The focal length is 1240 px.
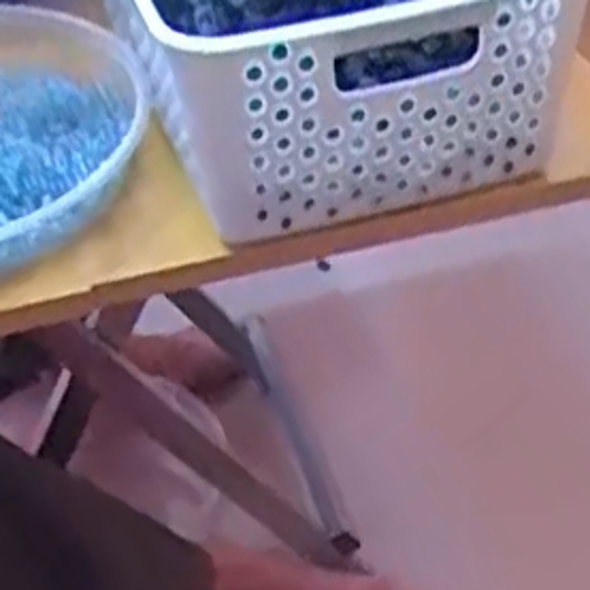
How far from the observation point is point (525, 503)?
4.431ft

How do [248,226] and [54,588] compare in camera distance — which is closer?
[248,226]

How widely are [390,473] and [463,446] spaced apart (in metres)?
0.09

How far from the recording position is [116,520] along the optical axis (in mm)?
829

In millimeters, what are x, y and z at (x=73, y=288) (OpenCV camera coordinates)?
(-101, -3, 567)

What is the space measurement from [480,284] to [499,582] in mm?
335

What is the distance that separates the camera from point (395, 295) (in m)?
1.28

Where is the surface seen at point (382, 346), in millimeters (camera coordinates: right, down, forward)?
(92, 54, 1305)

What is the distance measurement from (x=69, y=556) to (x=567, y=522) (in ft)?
2.29

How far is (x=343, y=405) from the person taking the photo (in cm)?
131.3

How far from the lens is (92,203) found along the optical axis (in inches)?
23.39

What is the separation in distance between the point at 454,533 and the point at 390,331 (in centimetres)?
23.9

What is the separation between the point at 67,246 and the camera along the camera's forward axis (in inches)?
22.91

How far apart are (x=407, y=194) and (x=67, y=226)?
160 millimetres

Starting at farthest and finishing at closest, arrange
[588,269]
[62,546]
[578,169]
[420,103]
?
1. [588,269]
2. [62,546]
3. [578,169]
4. [420,103]

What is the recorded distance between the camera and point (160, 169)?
0.60 metres

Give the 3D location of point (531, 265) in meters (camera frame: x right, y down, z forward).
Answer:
(0.245, -0.030, 1.283)

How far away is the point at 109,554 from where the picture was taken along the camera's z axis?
841 mm

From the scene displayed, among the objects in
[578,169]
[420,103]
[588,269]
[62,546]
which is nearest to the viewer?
[420,103]

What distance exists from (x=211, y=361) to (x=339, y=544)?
391 mm

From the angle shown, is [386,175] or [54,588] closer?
[386,175]

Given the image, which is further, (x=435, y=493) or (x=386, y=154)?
(x=435, y=493)

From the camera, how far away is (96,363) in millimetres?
816
